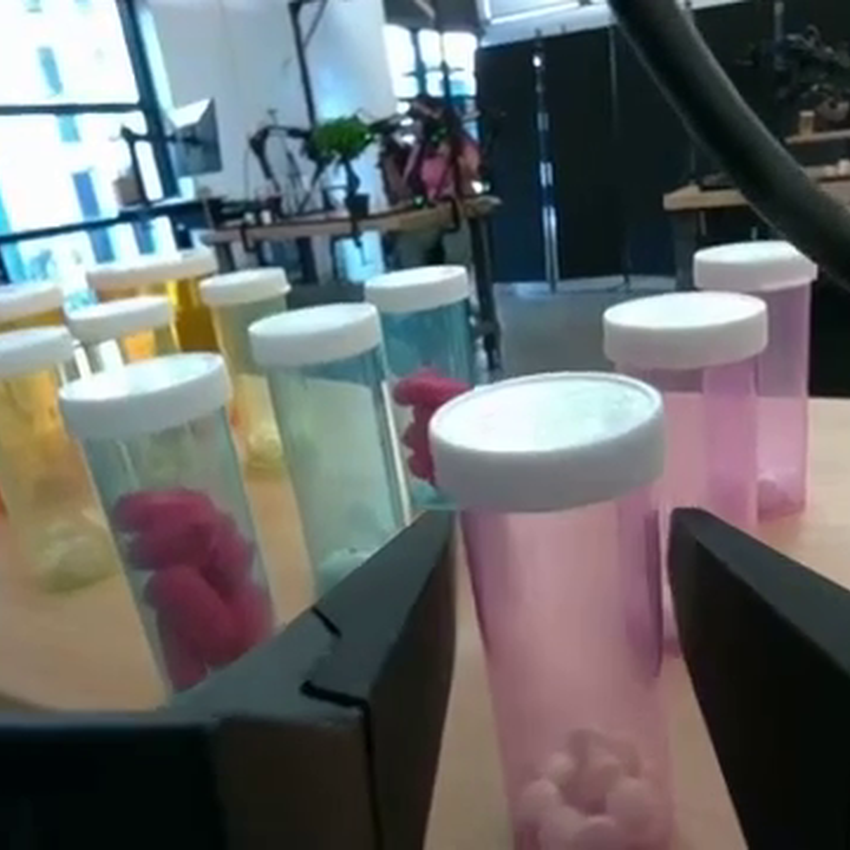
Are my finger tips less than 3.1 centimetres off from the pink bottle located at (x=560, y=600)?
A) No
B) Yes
B
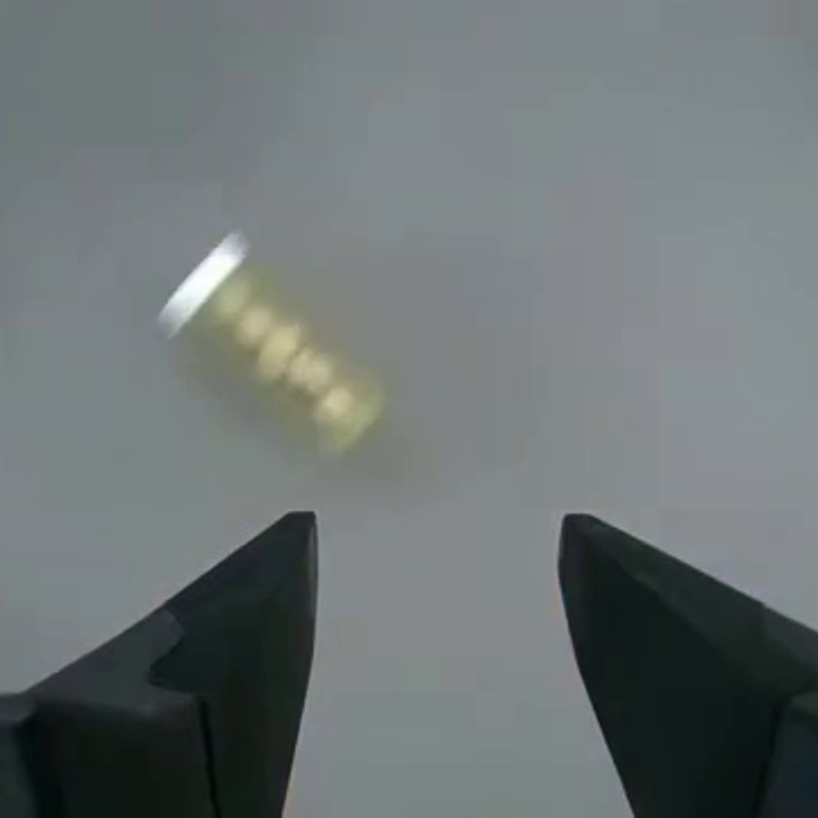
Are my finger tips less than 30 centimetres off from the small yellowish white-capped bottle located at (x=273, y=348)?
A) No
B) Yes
B
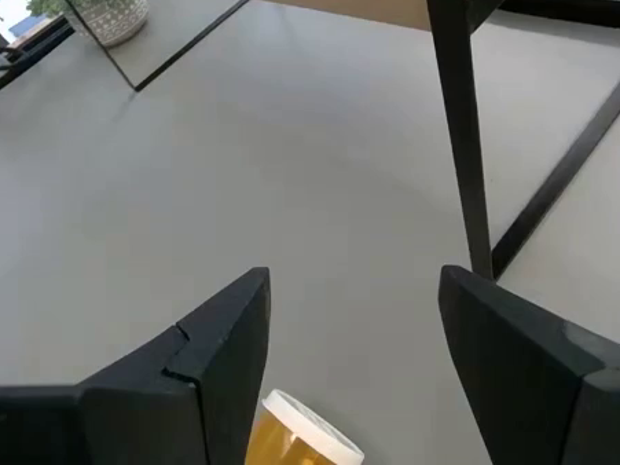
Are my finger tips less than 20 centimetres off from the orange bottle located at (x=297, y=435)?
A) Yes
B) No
A
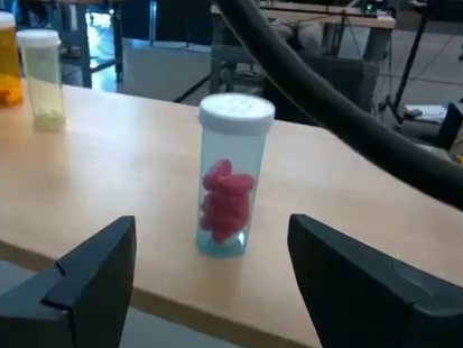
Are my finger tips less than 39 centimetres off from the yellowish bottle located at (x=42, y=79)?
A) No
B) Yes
B
